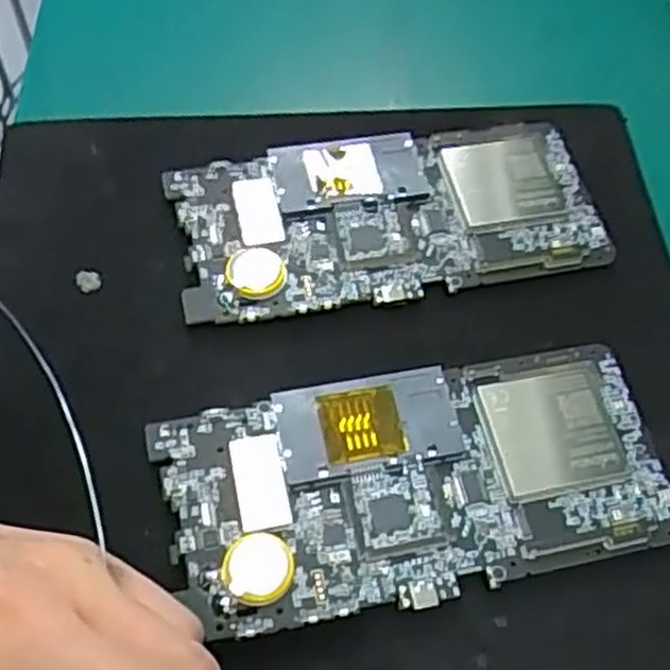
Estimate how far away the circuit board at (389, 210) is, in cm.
28.9
